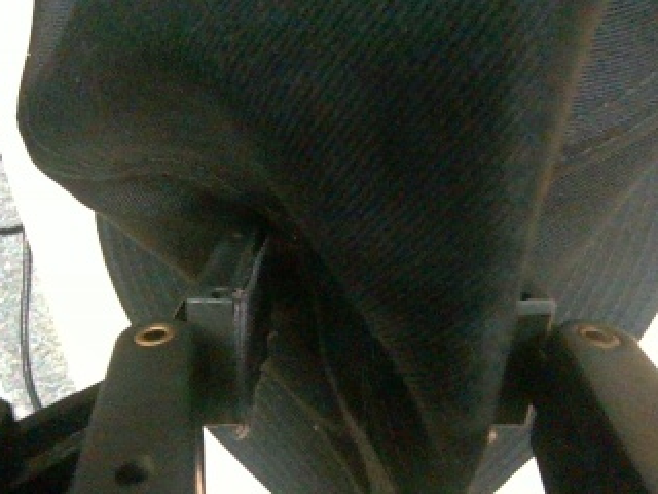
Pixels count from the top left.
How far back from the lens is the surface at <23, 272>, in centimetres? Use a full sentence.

The camera's distance to the surface at <23, 272> comes out to 83.2 centimetres.

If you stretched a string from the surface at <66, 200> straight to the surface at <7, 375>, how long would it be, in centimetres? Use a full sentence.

The estimated distance from the surface at <7, 375> to the surface at <66, 200> is 86.3 centimetres.

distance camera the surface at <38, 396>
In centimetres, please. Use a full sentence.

The camera sees the surface at <38, 396> at a depth of 83.5 centimetres.

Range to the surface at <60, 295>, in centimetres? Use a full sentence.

The camera's distance to the surface at <60, 295> comes out to 20.1 centimetres.

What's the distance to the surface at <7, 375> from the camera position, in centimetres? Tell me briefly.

The surface at <7, 375> is at a depth of 83.8 centimetres.

